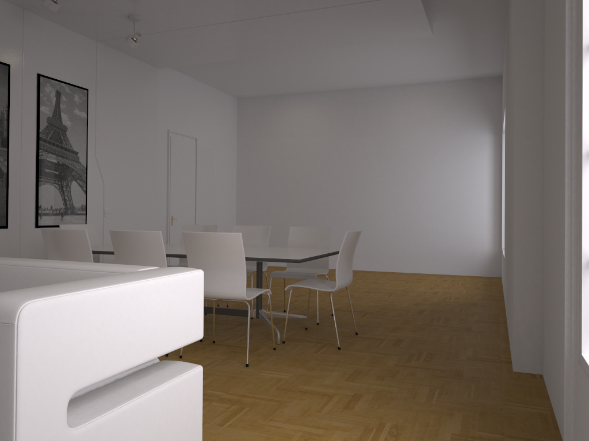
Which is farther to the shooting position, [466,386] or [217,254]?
[217,254]

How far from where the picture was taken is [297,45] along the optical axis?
683cm

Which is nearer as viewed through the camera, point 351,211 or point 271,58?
point 271,58

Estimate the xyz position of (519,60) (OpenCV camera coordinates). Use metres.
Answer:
(1.53, -1.02, 3.48)

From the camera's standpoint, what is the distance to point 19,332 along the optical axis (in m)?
1.15

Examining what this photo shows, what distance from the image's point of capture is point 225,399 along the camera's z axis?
2887 millimetres

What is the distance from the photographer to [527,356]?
3432mm

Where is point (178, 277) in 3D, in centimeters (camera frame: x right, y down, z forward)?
(-39, 23, 172)

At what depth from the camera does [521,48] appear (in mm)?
3471

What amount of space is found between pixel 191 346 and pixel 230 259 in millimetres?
950

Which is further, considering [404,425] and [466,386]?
[466,386]

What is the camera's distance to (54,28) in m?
6.09

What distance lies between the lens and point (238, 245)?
139 inches

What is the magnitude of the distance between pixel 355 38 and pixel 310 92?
3.66m

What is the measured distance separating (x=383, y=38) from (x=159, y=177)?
4.11 metres

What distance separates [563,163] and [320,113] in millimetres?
7880

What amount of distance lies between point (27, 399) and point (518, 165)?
322 centimetres

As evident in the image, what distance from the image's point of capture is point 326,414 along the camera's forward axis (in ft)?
8.83

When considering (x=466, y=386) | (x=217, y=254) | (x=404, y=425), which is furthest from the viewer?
(x=217, y=254)

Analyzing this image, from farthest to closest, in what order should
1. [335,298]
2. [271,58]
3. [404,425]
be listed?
1. [271,58]
2. [335,298]
3. [404,425]

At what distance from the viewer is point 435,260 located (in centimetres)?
924

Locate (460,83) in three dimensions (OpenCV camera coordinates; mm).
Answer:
(2969, -2263, 9125)

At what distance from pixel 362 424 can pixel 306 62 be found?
6570 mm
